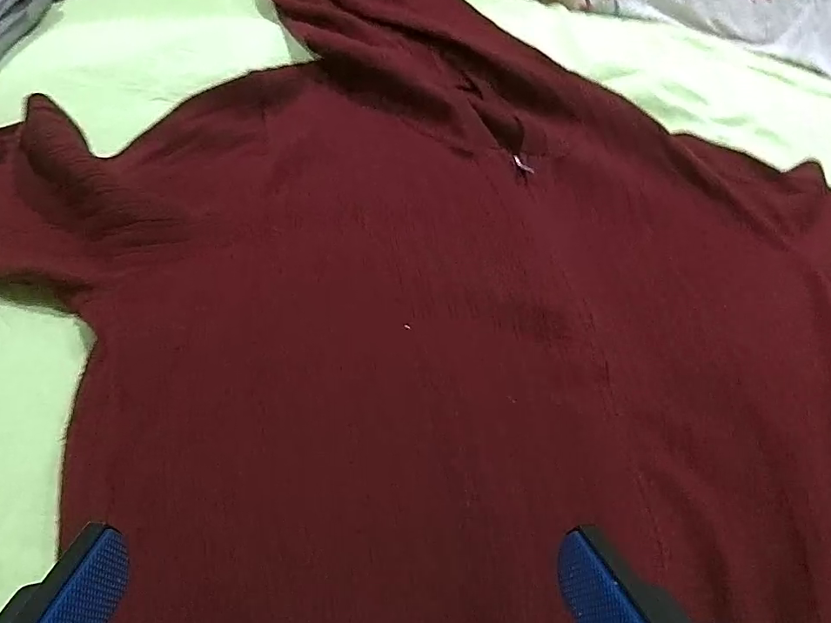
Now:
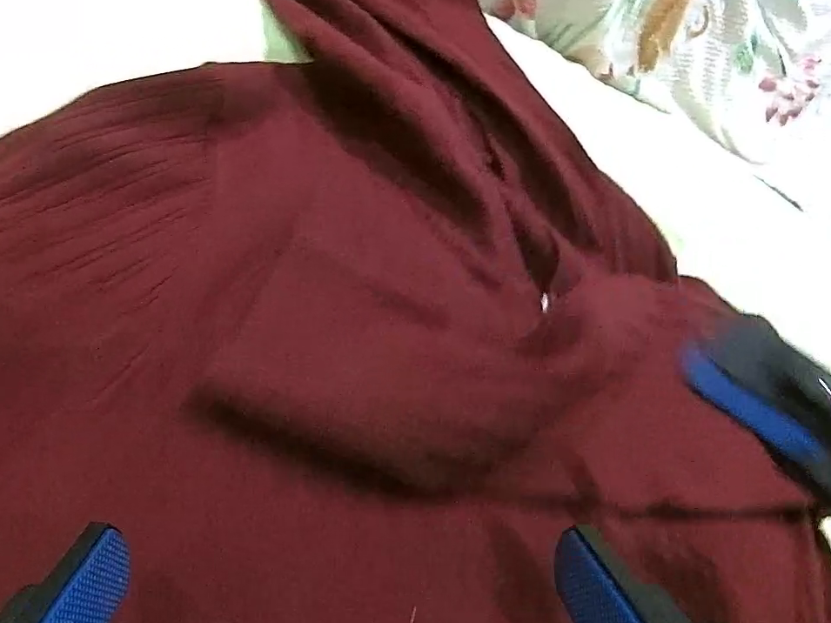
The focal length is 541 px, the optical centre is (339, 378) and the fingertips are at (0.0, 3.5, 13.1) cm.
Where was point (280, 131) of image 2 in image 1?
[307, 101]
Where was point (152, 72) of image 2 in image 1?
[217, 84]
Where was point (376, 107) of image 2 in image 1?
[367, 72]
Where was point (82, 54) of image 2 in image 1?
[172, 83]
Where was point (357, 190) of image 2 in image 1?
[362, 123]
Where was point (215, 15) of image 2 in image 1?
[252, 46]
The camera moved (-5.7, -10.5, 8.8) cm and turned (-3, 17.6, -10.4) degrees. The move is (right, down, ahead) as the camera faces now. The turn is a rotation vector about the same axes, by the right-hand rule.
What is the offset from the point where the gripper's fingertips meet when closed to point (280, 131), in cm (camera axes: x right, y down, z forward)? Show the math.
Match in image 1: (307, 101)
Lens distortion: too large to triangulate
Estimated depth ≈ 21.0 cm
Right of the camera ≈ -2.5 cm
Down from the camera ≈ -10.4 cm
Offset = (right, down, depth) − fingertips = (-2.5, -10.4, 21.0) − (0.0, 3.5, 13.1) = (-2.5, -13.9, 7.9) cm
Would the fingertips close on that exact spot? no
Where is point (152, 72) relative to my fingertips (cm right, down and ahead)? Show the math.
Match in image 1: (217, 84)
Lens distortion: too large to triangulate
Estimated depth ≈ 19.4 cm
Right of the camera ≈ -8.0 cm
Down from the camera ≈ -13.1 cm
Offset = (right, down, depth) − fingertips = (-8.0, -13.1, 19.4) − (0.0, 3.5, 13.1) = (-8.0, -16.6, 6.3) cm
Would the fingertips close on that exact spot? no
